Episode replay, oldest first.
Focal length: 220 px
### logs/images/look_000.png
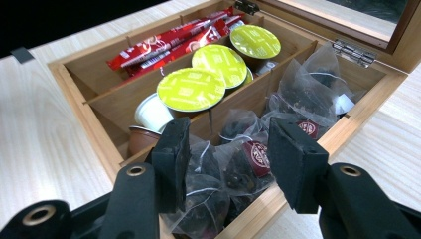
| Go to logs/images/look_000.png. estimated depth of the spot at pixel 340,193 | 0.058 m |
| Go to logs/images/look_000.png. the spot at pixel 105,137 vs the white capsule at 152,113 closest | the spot at pixel 105,137 |
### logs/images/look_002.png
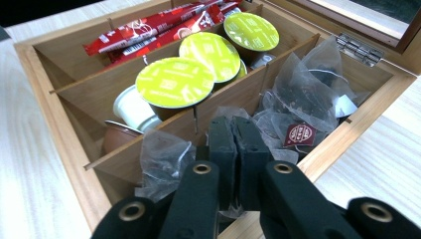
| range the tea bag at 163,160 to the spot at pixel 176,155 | 0.007 m |
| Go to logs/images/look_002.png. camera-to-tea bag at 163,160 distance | 0.125 m |
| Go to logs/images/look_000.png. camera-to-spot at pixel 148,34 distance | 0.241 m |
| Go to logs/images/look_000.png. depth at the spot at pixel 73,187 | 0.203 m |
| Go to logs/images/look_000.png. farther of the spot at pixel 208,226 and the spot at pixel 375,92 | the spot at pixel 375,92 |
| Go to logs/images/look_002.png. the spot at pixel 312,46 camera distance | 0.196 m |
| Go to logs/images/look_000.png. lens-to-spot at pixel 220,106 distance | 0.166 m |
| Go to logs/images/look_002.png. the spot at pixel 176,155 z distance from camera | 0.125 m |
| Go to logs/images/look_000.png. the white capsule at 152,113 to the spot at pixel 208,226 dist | 0.108 m |
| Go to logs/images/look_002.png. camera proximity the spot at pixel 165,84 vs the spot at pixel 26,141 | the spot at pixel 165,84 |
